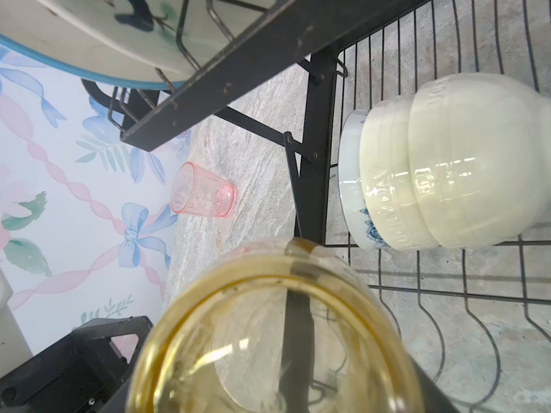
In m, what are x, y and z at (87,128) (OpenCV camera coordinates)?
(-0.423, -0.166, 0.660)

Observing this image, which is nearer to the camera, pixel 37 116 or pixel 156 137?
pixel 156 137

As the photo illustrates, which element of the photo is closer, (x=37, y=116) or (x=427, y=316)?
(x=427, y=316)

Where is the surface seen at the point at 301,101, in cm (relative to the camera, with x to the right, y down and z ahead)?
(4.1, -15.3, 45.4)

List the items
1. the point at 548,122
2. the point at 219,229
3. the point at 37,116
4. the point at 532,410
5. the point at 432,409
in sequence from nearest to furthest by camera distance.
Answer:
the point at 432,409
the point at 548,122
the point at 532,410
the point at 219,229
the point at 37,116

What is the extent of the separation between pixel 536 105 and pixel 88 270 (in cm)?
73.5

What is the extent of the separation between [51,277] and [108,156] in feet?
0.876

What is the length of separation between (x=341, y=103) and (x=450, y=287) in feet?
0.789

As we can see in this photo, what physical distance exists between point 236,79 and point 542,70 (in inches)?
10.65

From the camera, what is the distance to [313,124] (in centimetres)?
33.6

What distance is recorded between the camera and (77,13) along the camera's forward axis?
0.270 feet

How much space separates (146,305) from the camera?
698 millimetres

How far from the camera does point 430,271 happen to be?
26.5cm

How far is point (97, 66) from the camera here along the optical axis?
0.112 meters

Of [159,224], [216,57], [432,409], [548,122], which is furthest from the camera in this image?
[159,224]

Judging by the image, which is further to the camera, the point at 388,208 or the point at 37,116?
the point at 37,116

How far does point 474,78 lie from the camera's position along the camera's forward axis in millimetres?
174

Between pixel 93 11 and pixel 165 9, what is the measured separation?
0.034 m

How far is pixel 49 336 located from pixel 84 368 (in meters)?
0.467

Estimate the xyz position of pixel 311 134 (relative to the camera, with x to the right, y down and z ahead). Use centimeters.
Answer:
(4.1, -7.6, 33.1)

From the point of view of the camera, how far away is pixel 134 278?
0.686 metres

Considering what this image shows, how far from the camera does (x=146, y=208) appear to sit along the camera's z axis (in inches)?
28.66

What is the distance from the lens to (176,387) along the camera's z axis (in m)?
0.068
